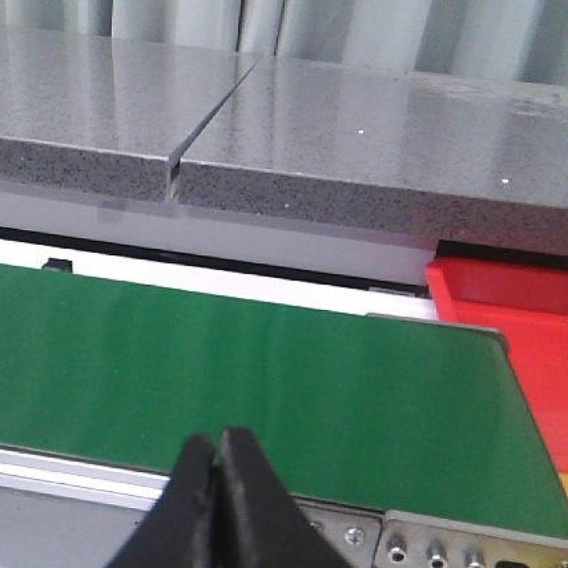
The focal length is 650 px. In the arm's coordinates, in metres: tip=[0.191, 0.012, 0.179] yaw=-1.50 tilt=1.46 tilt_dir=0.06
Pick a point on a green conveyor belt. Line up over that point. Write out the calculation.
Green conveyor belt: at (374, 413)
Spot straight below the gripper: below the image
Error right in the image ~ 0.075 m
Error up in the image ~ 0.155 m
Image right, in the arm's axes = (cos(yaw), sin(yaw)) = (cos(-1.50), sin(-1.50)) = (0.071, -0.997)
Image up, in the arm's axes = (-sin(yaw), cos(yaw)) = (0.997, 0.071)
Move = error right * image right + error up * image up = 0.075 * (0.071, -0.997) + 0.155 * (0.997, 0.071) = (0.160, -0.064) m
New position = tip + move = (0.191, 0.012) + (0.160, -0.064) = (0.351, -0.052) m
Distance to move = sqrt(0.160**2 + (-0.064)**2) = 0.172 m
Lined up already (within 0.02 m)? 0.172 >= 0.02, so no
